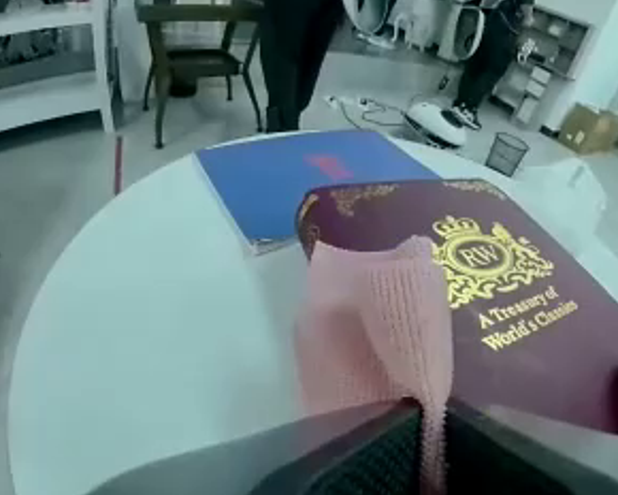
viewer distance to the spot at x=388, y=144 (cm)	36.5
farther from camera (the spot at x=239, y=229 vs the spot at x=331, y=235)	spot at x=239, y=229
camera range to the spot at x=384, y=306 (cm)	11.4
